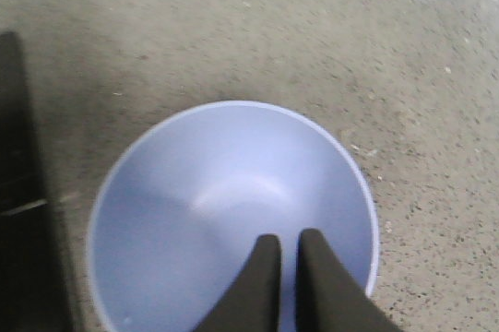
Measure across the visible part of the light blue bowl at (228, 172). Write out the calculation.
Actual size ≈ 14.9 cm
Edge pixels: (90, 230), (377, 241)
Apparent size = sqrt((377 - 90)^2 + (241 - 230)^2) = 287 px
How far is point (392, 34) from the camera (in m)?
0.36
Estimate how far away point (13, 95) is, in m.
0.35
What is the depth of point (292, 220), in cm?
29.8
